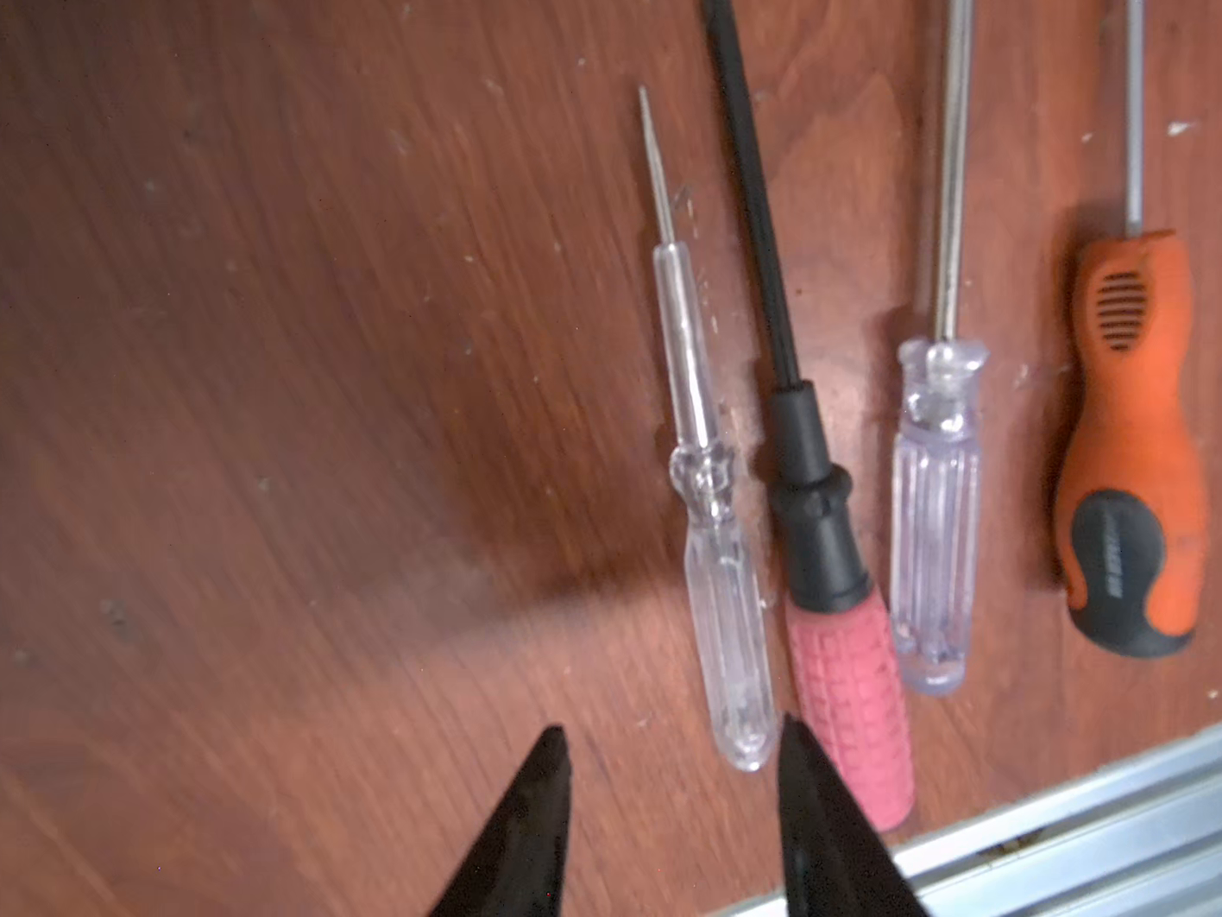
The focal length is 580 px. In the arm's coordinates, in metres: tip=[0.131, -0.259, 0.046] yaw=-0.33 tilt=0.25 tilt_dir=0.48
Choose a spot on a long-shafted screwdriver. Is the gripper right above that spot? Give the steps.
Long-shafted screwdriver: at (1132, 534)
Going straight down, the gripper lands at: (655, 601)
Gap right in the image: about 0.094 m
Gap up in the image: about 0.018 m
Image right, in the arm's axes = (cos(yaw), sin(yaw)) = (cos(-0.33), sin(-0.33)) = (0.946, -0.324)
Image up, in the arm's axes = (-sin(yaw), cos(yaw)) = (0.324, 0.946)
Move = gap right * image right + gap up * image up = 0.094 * (0.946, -0.324) + 0.018 * (0.324, 0.946) = (0.095, -0.013) m
New position = tip + move = (0.131, -0.259) + (0.095, -0.013) = (0.226, -0.272) m
Distance to move = sqrt(0.095^2 + (-0.013)^2) = 0.096 m
Lined up (within 0.02 m)? 0.096 >= 0.02, so no
